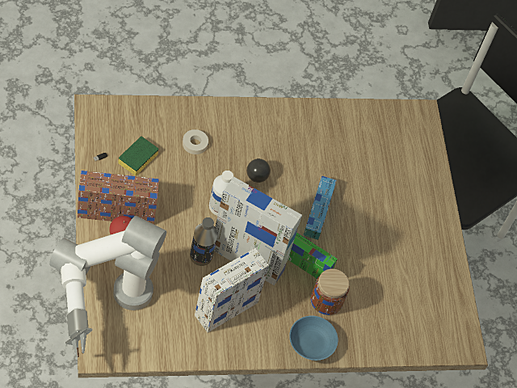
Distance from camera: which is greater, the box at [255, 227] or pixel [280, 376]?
pixel [280, 376]
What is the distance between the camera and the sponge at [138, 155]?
3.58 metres
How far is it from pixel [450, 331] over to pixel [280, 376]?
1.03 metres
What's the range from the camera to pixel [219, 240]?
3.43 metres
